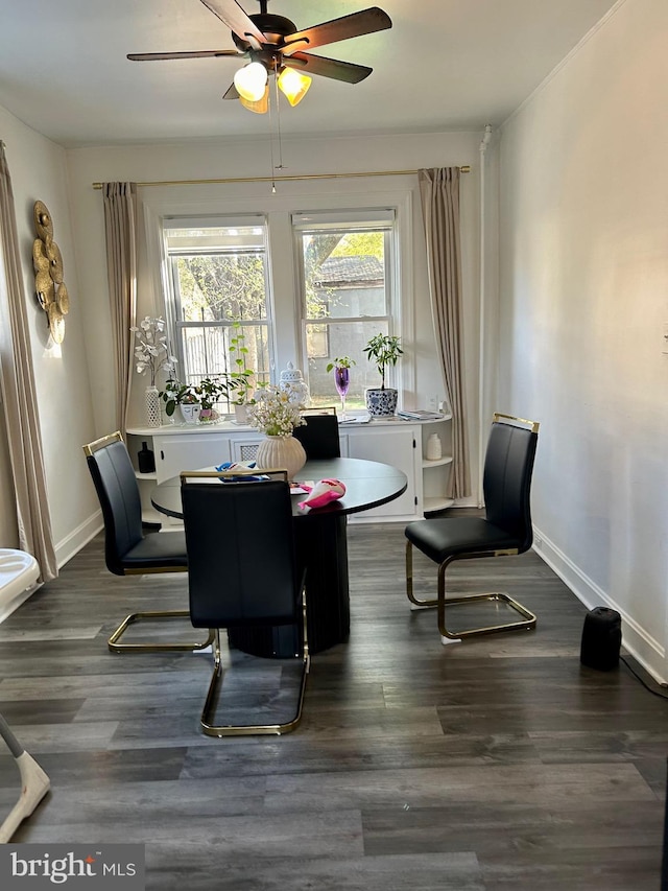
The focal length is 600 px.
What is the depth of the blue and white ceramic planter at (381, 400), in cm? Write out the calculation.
Endpoints: (365, 402), (397, 402)
True span: about 23.9 cm
Span in pixels = 397 - 365 = 32 px
Depth = focal length * true span / span in pixels = 600 * 23.9 / 32 = 448.1 cm
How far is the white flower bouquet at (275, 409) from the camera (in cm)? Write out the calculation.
Endpoints: (251, 417), (303, 418)
True span: about 23.2 cm
Span in pixels = sqrt((303 - 251)^2 + (418 - 417)^2) = 52 px
Depth = focal length * true span / span in pixels = 600 * 23.2 / 52 = 267.7 cm
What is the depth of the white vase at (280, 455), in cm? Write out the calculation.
Endpoints: (255, 457), (306, 457)
True span: about 22.8 cm
Span in pixels = 306 - 255 = 51 px
Depth = focal length * true span / span in pixels = 600 * 22.8 / 51 = 268.2 cm
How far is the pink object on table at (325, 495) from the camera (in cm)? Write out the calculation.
Endpoints: (299, 506), (345, 485)
True span: about 20.0 cm
Span in pixels = sqrt((345 - 299)^2 + (506 - 485)^2) = 51 px
Depth = focal length * true span / span in pixels = 600 * 20.0 / 51 = 235.3 cm
